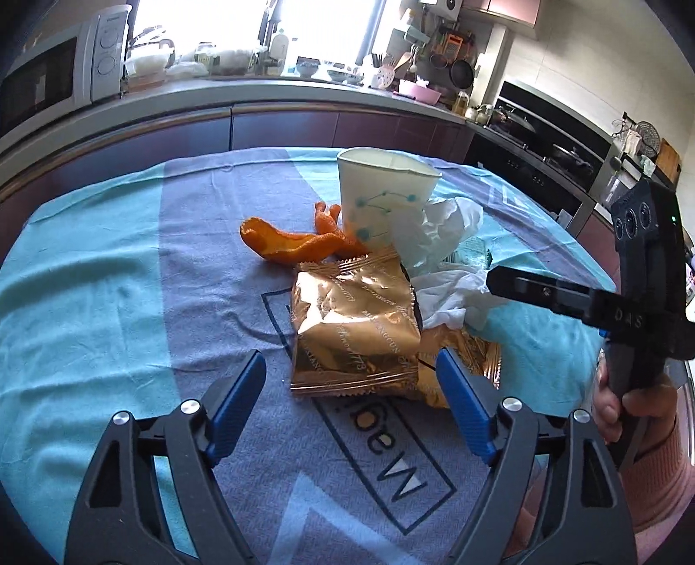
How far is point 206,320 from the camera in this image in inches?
5.67

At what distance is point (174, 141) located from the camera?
0.409m

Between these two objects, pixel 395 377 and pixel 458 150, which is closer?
pixel 395 377

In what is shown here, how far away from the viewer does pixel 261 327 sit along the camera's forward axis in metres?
0.152

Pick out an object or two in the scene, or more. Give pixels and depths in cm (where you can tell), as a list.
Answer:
- gold foil wrapper [354,330]: 13.0 cm
- kitchen counter [261,94]: 48.1 cm
- blue tablecloth [109,304]
- stove [543,144]: 116.7 cm
- tilted white paper cup [382,196]: 18.5 cm

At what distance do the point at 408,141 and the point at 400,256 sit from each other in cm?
102.2

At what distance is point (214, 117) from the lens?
0.441m

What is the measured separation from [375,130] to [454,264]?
2.663 ft

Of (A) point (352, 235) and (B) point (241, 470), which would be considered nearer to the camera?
(B) point (241, 470)

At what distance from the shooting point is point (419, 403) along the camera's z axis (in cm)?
14.0

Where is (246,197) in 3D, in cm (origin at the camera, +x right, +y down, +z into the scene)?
(-10.5, -8.5, 24.7)

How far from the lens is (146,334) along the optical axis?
4.88 inches

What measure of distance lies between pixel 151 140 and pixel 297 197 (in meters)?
0.400

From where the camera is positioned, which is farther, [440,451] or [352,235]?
[352,235]

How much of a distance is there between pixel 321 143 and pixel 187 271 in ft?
2.223

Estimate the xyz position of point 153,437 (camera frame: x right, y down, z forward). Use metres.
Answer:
(-0.061, 0.048, 0.055)

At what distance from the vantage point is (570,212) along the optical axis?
1071 millimetres

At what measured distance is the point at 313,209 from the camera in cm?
25.8
